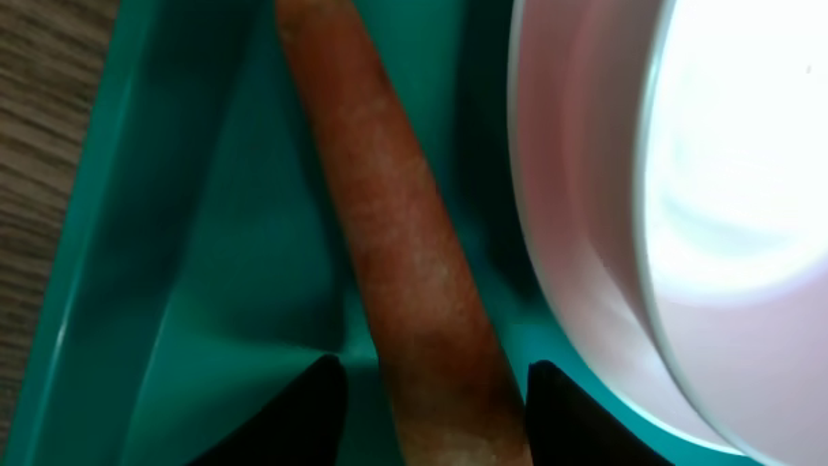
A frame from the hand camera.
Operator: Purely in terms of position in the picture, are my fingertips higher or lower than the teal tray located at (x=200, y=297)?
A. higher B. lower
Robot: B. lower
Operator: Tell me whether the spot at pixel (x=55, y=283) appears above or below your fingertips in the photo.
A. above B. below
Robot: A. above
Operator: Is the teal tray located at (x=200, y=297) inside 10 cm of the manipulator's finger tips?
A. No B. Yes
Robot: B. Yes
